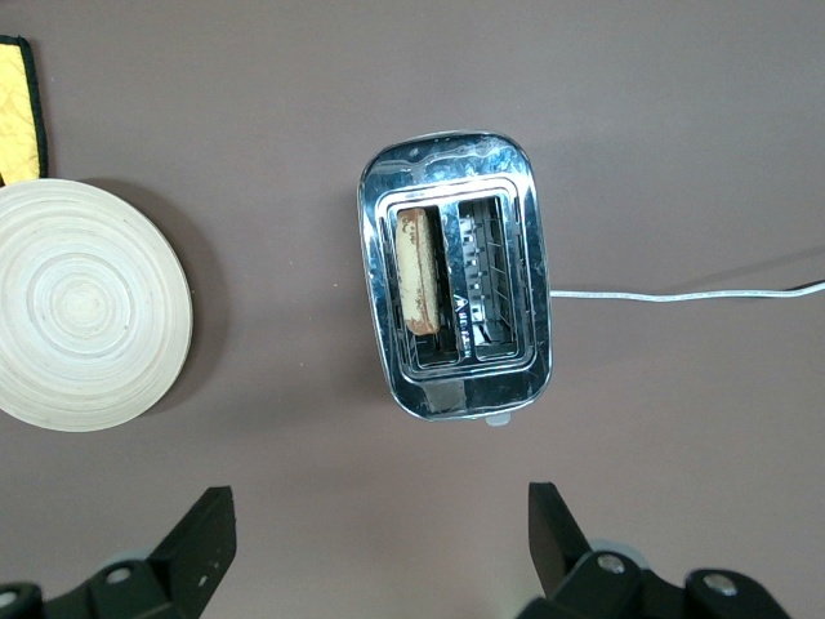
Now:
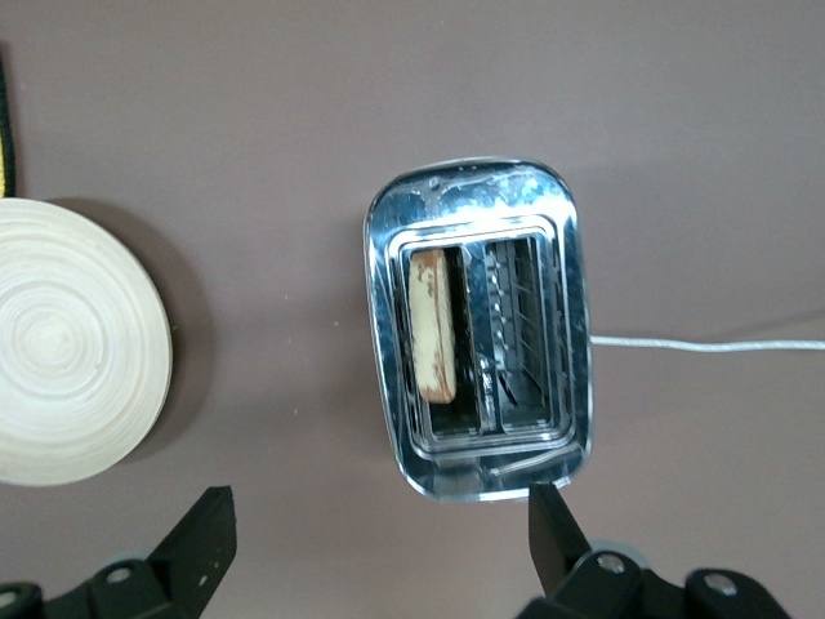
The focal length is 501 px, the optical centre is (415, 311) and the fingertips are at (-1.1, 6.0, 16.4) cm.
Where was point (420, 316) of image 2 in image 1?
[405, 261]
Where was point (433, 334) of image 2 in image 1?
[416, 274]
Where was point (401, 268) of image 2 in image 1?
[389, 225]
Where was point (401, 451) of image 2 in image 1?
[393, 380]
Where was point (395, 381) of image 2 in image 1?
[386, 319]
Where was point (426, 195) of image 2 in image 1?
[408, 163]
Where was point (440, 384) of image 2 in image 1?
[422, 316]
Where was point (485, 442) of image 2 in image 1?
[463, 370]
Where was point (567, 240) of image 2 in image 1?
[526, 198]
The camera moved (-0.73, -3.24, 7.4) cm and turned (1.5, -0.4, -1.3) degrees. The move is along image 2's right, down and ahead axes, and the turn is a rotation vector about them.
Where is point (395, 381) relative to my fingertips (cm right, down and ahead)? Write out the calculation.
Match in image 1: (386, 319)
Lens distortion: small
With the camera's turn undone = (386, 319) rotated by (-1.5, 0.4, 1.3) degrees = (389, 332)
Disparity in y = 332 - 381 = -49 px
Pixels from centre = 332 - 311 = 21 px
Depth = (focal length * move down - pixels from centre * move ahead) / disparity = (501 * (-3.24) - 21 * 7.4) / (-49) = (-1623.24 - 155.4) / (-49) = -1778.64 / (-49) = 36.3 cm
Right of the camera = (x - centre x) * depth / focal length = (395 - 415) * 36.3 / 501 = -1.4 cm
Down from the camera = (y - centre y) * depth / focal length = (381 - 311) * 36.3 / 501 = 5.1 cm
Offset = (right, down, depth) - fingertips = (-1.4, 5.1, 36.3) - (-1.1, 6.0, 16.4) = (-0.3, -0.9, 19.9) cm
Between the fingers? no
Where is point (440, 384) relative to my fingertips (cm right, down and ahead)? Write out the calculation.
Match in image 1: (422, 316)
Lens distortion: small
With the camera's turn undone = (422, 316) rotated by (-1.5, 0.4, 1.3) degrees = (425, 329)
Disparity in y = 329 - 384 = -55 px
Pixels from centre = 329 - 311 = 18 px
Depth = (focal length * move down - pixels from centre * move ahead) / disparity = (501 * (-3.24) - 18 * 7.4) / (-55) = (-1623.24 - 133.2) / (-55) = -1756.44 / (-55) = 31.9 cm
Right of the camera = (x - centre x) * depth / focal length = (440 - 415) * 31.9 / 501 = 1.6 cm
Down from the camera = (y - centre y) * depth / focal length = (384 - 311) * 31.9 / 501 = 4.6 cm
Offset = (right, down, depth) - fingertips = (1.6, 4.6, 31.9) - (-1.1, 6.0, 16.4) = (2.7, -1.4, 15.5) cm
Between the fingers? no
